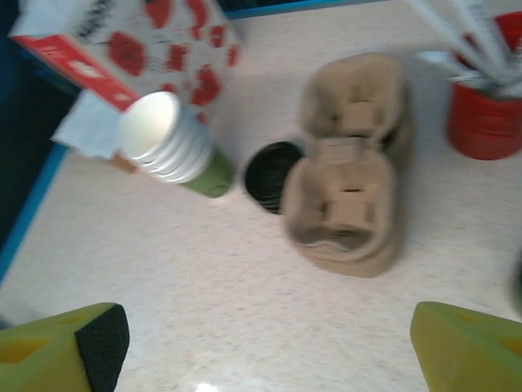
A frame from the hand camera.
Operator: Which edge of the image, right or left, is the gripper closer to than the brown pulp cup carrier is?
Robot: left
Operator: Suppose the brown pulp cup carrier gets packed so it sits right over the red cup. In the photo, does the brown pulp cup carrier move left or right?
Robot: right
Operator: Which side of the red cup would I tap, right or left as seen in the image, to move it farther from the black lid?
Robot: left
